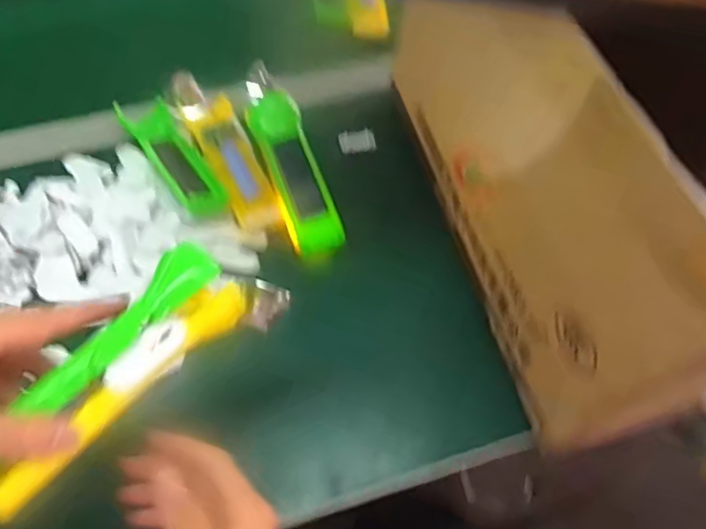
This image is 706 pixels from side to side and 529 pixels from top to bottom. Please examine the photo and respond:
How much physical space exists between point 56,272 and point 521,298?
15.48 inches

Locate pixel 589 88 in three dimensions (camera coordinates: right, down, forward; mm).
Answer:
(132, -99, 359)

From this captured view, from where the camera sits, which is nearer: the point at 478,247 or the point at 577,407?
the point at 577,407

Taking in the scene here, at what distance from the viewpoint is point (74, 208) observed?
537 millimetres

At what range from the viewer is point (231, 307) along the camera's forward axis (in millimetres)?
337

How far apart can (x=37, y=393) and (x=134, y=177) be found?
1.046ft

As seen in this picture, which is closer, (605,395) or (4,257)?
(605,395)

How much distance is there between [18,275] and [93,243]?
70 mm

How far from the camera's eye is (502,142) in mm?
454

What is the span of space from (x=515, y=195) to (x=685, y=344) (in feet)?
0.53

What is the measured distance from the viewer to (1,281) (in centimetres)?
49.7

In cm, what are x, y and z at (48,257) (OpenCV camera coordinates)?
(-27.1, -0.6, 51.6)

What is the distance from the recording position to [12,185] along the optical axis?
555 millimetres

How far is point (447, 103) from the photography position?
0.52 meters

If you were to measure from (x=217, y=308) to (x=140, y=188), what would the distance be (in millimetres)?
272

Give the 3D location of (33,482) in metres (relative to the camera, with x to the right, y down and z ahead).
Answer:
(-0.156, 0.106, 0.280)

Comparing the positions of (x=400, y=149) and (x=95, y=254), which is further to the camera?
(x=400, y=149)

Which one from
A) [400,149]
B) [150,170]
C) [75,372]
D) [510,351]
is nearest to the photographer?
[75,372]

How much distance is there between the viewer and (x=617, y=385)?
1.285ft

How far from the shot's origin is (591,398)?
418 mm

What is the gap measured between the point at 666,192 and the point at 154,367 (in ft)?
0.91

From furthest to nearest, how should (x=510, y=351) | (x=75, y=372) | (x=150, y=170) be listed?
(x=150, y=170)
(x=510, y=351)
(x=75, y=372)

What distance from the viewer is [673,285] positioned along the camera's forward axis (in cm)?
33.2
